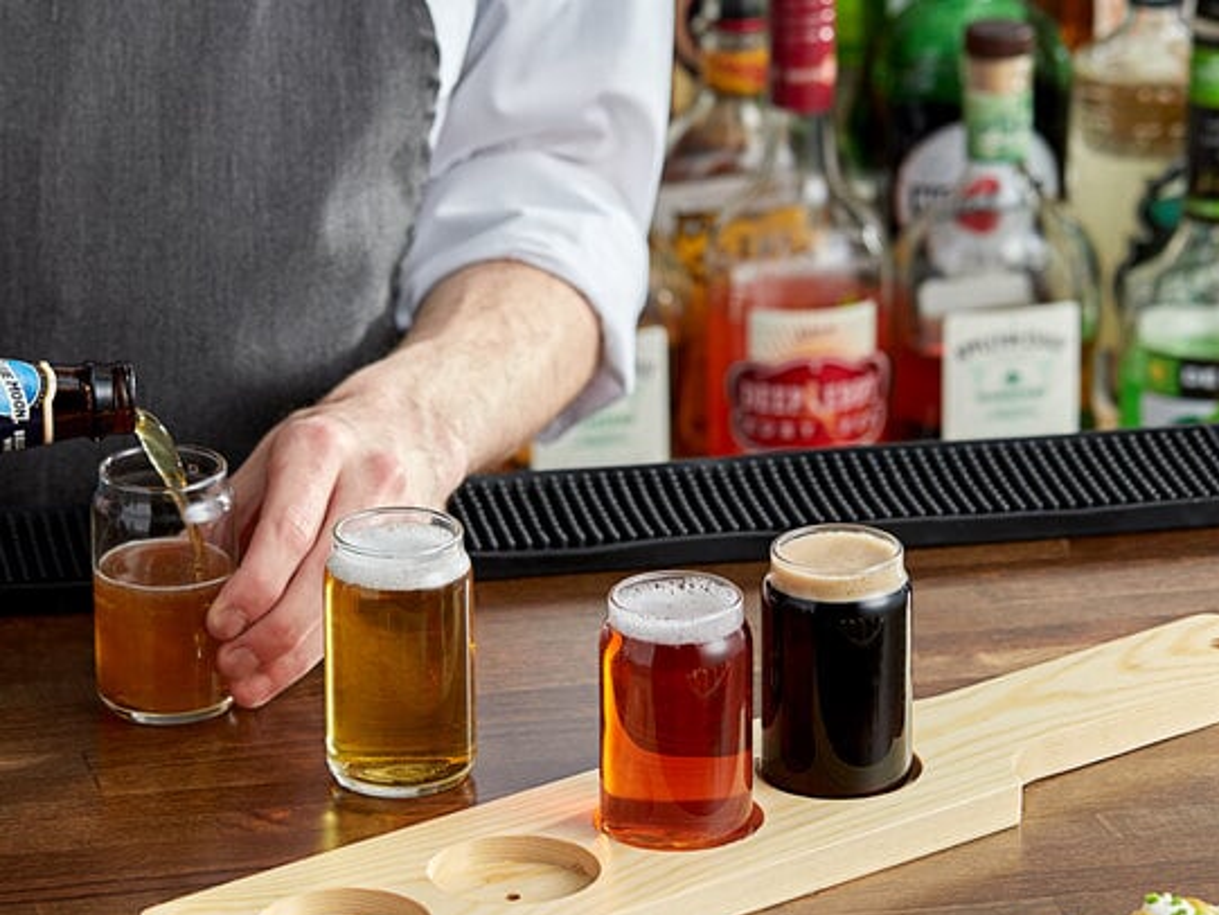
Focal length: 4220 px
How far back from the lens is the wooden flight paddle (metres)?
1.39
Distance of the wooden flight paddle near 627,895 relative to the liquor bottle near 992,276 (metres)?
0.72
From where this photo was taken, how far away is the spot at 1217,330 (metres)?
1.98
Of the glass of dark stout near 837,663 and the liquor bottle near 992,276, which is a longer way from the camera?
liquor bottle
